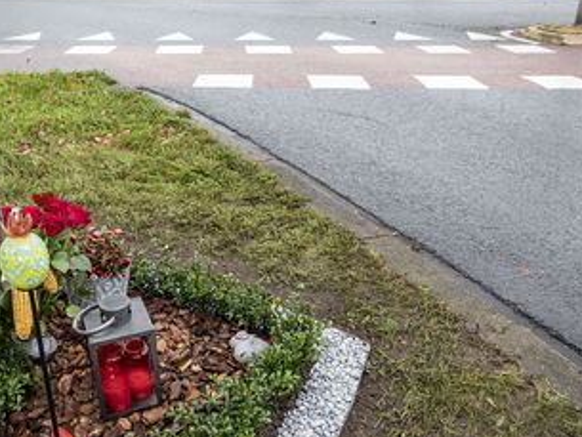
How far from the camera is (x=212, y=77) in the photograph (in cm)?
815

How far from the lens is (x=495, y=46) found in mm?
11297

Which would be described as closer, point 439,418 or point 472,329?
point 439,418

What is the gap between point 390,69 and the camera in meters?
9.05

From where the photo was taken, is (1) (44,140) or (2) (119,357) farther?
(1) (44,140)

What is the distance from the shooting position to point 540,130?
21.1 feet

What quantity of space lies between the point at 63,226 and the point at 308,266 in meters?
1.68

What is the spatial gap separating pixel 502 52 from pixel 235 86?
5271 mm

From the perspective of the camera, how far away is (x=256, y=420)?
7.34 ft

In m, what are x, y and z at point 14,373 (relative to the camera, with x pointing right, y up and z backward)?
(-1.17, -0.65, -2.39)

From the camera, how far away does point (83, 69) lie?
834 cm

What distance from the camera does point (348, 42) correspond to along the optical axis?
36.8 ft

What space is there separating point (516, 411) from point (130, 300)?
5.34ft

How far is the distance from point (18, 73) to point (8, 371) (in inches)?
250

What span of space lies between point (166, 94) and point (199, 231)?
3.80 m

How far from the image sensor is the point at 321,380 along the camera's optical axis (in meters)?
2.62

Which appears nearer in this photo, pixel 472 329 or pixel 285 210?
pixel 472 329

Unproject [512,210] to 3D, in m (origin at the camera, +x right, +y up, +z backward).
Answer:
(1.54, 0.05, -4.54)

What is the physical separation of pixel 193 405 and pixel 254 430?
10.9 inches

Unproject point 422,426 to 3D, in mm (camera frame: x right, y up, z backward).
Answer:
(504, -825, -2452)

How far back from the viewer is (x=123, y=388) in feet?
7.56

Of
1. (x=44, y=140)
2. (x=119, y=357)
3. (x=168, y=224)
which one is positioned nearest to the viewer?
(x=119, y=357)

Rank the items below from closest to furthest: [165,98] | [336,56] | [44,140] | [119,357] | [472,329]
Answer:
1. [119,357]
2. [472,329]
3. [44,140]
4. [165,98]
5. [336,56]
